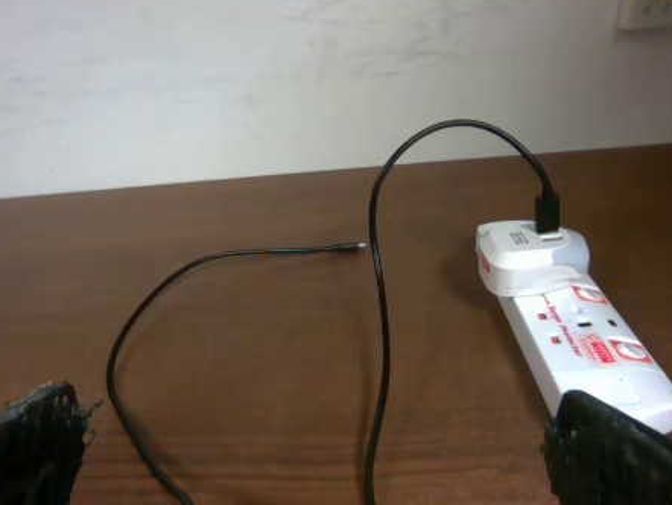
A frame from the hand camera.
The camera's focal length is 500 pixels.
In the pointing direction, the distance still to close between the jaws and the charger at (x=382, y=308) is 25.3cm.
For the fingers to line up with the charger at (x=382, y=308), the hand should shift 4.6cm to the right.
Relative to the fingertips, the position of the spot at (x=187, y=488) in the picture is lower.
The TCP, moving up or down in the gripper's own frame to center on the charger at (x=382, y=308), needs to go 14.4cm down.
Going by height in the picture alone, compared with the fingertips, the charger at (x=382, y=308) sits higher.
